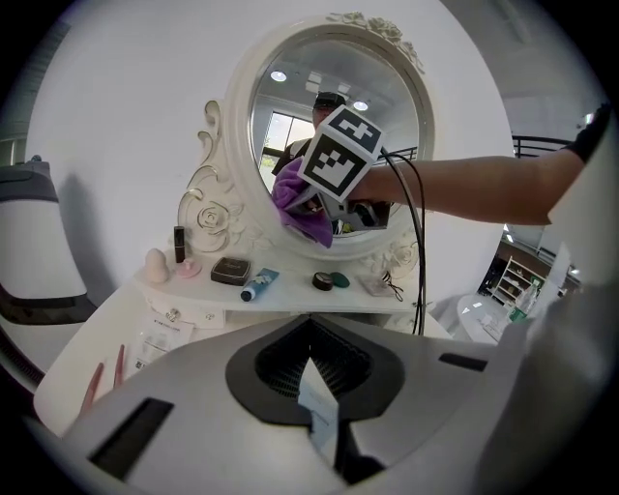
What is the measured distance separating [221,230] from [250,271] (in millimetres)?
103

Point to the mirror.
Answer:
[289,107]

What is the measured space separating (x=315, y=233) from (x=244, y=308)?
19.2cm

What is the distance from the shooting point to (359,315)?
1.154 ft

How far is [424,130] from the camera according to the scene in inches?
11.54

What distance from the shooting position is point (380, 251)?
0.376m

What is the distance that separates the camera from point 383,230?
363mm

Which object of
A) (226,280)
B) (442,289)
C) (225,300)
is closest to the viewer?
(225,300)

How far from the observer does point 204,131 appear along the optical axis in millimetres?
193

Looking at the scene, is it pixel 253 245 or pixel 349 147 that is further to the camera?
pixel 253 245

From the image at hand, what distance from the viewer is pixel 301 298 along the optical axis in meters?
0.266

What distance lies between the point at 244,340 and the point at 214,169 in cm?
28.8

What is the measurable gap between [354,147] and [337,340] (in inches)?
6.04

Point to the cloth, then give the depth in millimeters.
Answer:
(311, 225), 292 millimeters

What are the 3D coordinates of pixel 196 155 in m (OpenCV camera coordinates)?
(-0.212, -0.172, 0.210)

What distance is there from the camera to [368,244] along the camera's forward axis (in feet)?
1.150

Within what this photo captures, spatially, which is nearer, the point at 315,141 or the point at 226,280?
the point at 315,141

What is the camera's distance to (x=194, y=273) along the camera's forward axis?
232 millimetres

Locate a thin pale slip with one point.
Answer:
[318, 406]

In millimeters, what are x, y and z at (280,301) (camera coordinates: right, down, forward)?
(-50, 97, 242)
